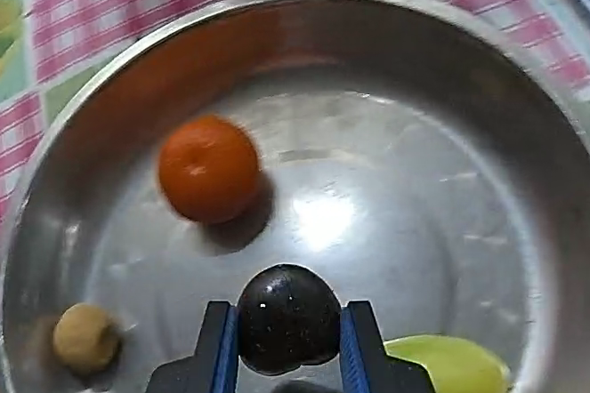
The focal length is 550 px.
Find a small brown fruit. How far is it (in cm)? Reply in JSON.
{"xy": [87, 339], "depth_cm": 18.9}
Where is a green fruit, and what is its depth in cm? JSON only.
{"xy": [463, 367], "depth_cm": 14.4}
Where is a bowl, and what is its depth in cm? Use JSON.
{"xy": [463, 30], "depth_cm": 19.2}
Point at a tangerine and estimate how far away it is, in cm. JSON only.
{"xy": [207, 167], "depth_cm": 19.2}
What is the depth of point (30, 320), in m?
0.195
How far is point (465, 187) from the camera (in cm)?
20.1
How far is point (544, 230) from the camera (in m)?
0.181
